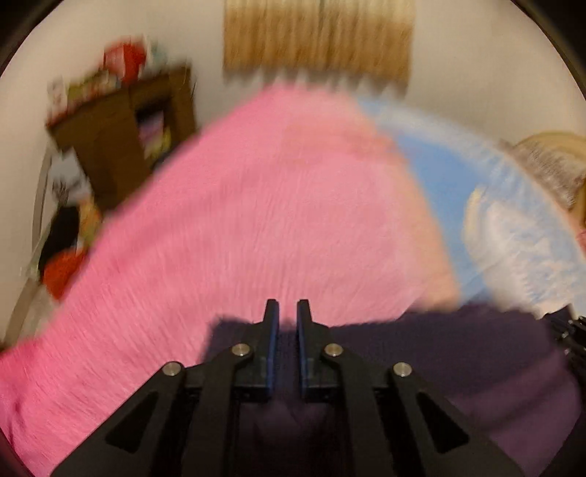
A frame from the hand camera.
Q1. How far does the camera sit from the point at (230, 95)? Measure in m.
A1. 1.47 m

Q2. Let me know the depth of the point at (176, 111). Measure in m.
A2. 1.27 m

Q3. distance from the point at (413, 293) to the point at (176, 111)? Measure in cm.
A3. 179 cm

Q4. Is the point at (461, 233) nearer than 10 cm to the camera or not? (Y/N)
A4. N

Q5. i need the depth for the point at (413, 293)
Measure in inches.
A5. 6 in

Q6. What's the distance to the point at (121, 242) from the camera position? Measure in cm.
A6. 18 cm

